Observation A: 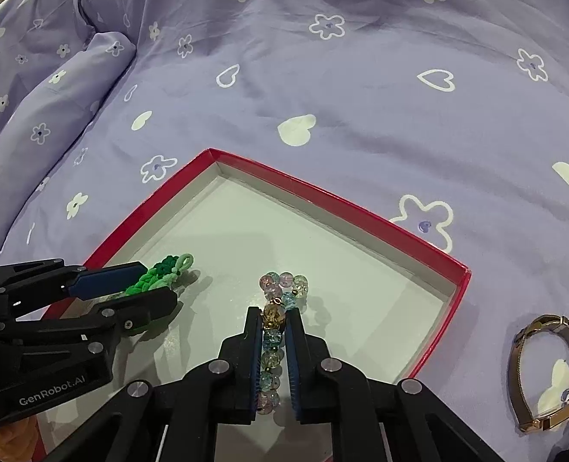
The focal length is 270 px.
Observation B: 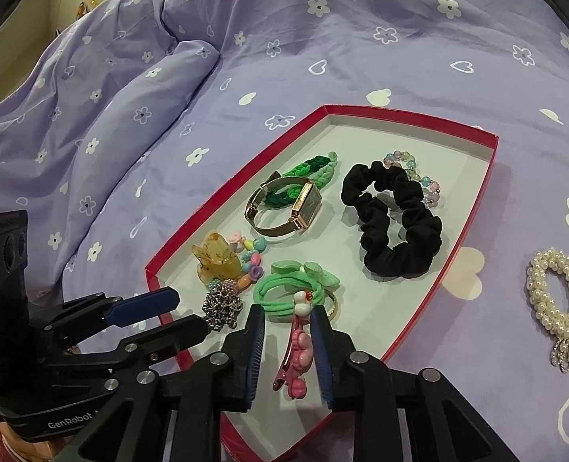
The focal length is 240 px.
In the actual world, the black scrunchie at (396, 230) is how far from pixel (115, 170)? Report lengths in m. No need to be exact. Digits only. 0.57
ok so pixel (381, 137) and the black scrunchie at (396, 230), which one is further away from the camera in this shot pixel (381, 137)
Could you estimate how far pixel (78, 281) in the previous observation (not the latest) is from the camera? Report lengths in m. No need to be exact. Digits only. 0.12
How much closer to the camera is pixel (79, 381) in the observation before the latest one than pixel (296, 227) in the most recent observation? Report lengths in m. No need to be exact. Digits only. 0.13
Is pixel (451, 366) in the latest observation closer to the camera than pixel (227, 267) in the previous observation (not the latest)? yes
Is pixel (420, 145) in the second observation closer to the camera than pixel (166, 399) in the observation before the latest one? no
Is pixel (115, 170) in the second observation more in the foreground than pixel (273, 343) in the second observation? no
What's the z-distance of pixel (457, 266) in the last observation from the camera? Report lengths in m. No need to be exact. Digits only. 0.12
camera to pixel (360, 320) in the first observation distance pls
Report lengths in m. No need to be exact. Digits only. 0.12
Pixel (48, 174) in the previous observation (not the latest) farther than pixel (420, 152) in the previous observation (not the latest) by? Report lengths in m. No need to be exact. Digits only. 0.20
